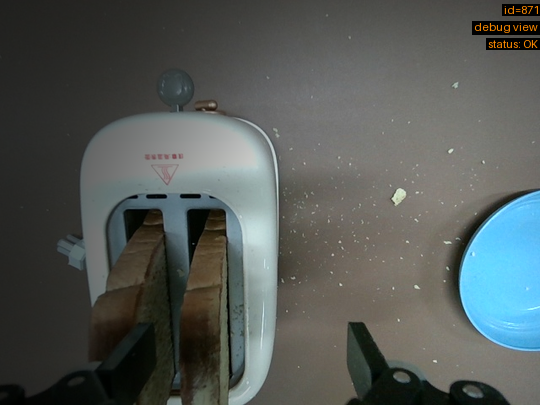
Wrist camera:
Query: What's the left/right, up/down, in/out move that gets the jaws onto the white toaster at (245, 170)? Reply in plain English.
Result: To get to the white toaster at (245, 170): 0.7cm left, 8.1cm up and 4.8cm forward.
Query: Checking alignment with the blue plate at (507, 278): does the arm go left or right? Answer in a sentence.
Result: That's right.
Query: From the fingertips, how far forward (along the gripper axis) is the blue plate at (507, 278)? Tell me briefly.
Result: 22.1cm more.
